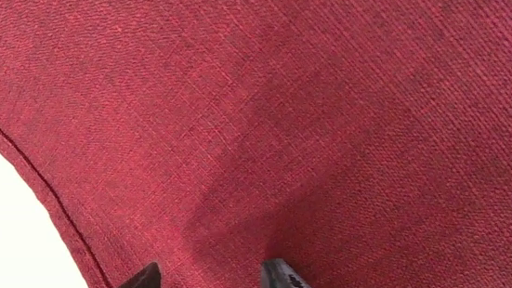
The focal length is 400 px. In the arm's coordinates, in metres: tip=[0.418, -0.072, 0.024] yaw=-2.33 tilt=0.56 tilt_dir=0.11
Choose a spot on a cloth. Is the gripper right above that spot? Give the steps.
Cloth: pixel (356, 125)
Spot straight below the gripper: (226, 259)
Gap right in the picture ≈ 0.040 m
Gap up in the picture ≈ 0.058 m
Picture right, in the arm's axes = (cos(yaw), sin(yaw)) = (cos(-2.33), sin(-2.33)) = (-0.688, -0.725)
Picture up, in the arm's axes = (-sin(yaw), cos(yaw)) = (0.725, -0.688)
Move = gap right * picture right + gap up * picture up = 0.040 * (-0.688, -0.725) + 0.058 * (0.725, -0.688) = (0.015, -0.069) m
Target = tip + move = (0.418, -0.072) + (0.015, -0.069) = (0.433, -0.141) m
Distance to move = sqrt(0.015^2 + (-0.069)^2) = 0.071 m
Lined up (within 0.02 m)? 0.071 >= 0.02, so no
